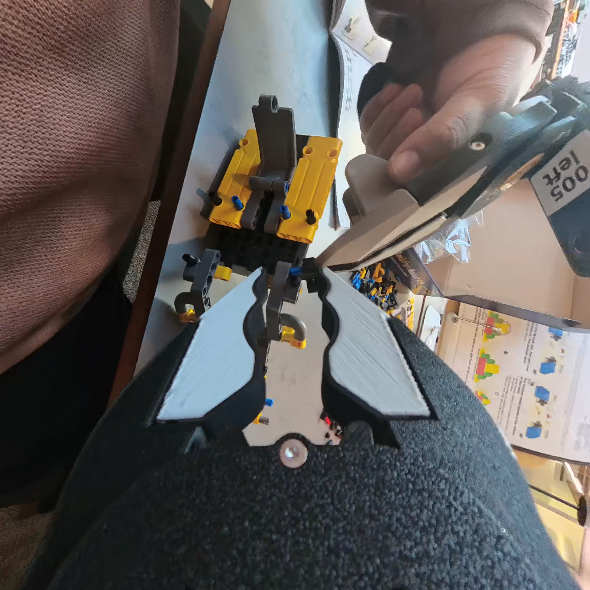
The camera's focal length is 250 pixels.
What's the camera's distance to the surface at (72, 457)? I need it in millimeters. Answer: 224 millimeters
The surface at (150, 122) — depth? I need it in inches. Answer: 5 inches
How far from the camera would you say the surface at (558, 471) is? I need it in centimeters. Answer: 394 centimeters
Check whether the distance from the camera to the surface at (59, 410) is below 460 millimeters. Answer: yes
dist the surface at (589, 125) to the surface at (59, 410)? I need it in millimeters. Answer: 404 millimeters
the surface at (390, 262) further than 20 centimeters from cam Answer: yes
